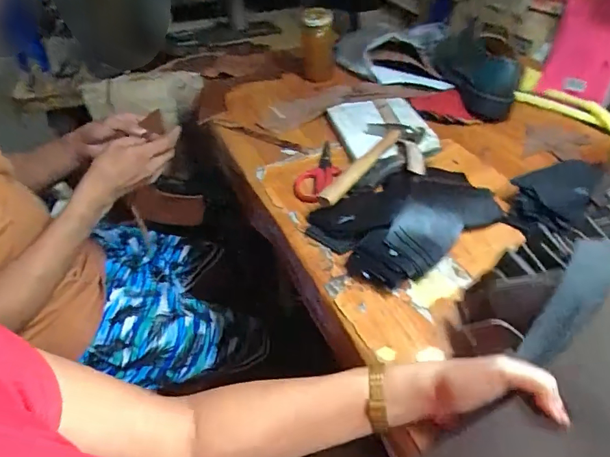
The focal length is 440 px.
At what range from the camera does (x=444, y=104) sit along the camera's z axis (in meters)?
0.87

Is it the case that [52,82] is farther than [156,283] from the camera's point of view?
Yes

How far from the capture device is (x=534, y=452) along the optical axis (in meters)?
0.32

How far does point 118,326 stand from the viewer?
2.459 feet

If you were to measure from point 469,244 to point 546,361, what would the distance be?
0.783 feet

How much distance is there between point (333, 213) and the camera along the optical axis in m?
0.62

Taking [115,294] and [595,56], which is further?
[595,56]

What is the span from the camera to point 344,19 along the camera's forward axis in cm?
128.5

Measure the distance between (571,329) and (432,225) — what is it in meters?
0.25

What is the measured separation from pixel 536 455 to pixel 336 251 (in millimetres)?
312

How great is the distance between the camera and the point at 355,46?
44.26 inches

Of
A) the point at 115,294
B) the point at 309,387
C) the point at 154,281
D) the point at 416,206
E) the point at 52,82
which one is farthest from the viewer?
the point at 52,82

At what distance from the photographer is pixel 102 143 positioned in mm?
834

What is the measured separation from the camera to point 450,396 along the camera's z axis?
351 mm

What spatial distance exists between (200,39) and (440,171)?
4.007ft

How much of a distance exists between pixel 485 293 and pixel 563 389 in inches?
4.11

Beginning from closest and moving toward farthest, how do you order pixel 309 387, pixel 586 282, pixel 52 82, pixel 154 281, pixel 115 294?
pixel 586 282, pixel 309 387, pixel 115 294, pixel 154 281, pixel 52 82

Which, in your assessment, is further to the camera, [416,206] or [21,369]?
[416,206]

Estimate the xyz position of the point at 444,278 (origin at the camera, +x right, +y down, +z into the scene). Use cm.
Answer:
(16.5, 6.0, 52.1)

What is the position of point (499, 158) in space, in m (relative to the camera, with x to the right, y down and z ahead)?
(0.364, -0.132, 0.817)

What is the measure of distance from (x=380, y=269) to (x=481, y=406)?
0.21 meters

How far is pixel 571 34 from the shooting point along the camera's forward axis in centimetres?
88.7

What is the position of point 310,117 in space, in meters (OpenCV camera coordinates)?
(0.011, -0.222, 0.890)
